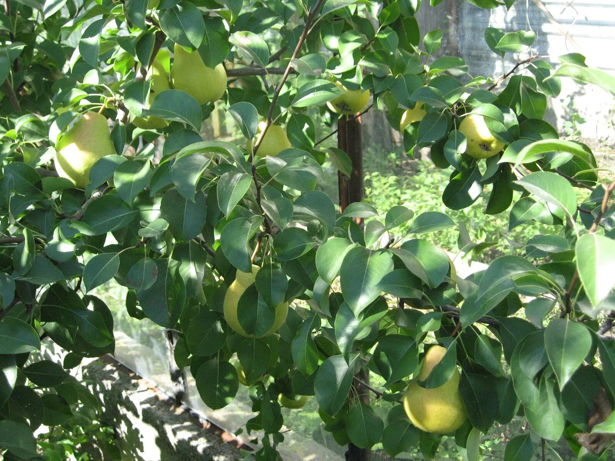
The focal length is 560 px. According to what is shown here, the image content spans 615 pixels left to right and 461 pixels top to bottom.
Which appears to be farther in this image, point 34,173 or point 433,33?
point 433,33

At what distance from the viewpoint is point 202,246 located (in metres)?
0.89

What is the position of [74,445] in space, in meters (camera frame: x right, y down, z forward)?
(-0.85, 0.79, 2.07)

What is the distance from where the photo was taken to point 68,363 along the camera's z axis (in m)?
1.11

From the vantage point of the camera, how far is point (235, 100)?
1127mm

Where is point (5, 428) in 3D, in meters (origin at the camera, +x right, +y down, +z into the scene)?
(-0.41, 0.27, 0.76)

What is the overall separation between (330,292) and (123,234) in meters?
0.38

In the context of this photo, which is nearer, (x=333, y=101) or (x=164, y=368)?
(x=333, y=101)

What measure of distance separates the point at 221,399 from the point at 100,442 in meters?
1.43

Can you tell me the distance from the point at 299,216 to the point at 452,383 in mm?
273

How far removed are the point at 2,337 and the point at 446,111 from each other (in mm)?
689

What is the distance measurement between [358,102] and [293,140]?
156 millimetres

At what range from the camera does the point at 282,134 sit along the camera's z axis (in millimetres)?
1039

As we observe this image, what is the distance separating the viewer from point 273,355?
40.3 inches

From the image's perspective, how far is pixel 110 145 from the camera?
893 millimetres

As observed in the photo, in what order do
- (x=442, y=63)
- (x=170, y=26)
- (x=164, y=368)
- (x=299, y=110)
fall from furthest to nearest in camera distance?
(x=164, y=368) > (x=299, y=110) > (x=442, y=63) > (x=170, y=26)

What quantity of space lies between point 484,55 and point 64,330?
102cm

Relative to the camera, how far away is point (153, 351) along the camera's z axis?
7.84ft

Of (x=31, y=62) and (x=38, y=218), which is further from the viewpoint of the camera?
(x=31, y=62)

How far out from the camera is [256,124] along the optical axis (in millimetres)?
686

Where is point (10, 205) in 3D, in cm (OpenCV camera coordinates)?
(-43, -4, 82)

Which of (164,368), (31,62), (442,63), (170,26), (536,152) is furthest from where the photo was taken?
(164,368)

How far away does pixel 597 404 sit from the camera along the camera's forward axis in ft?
1.88
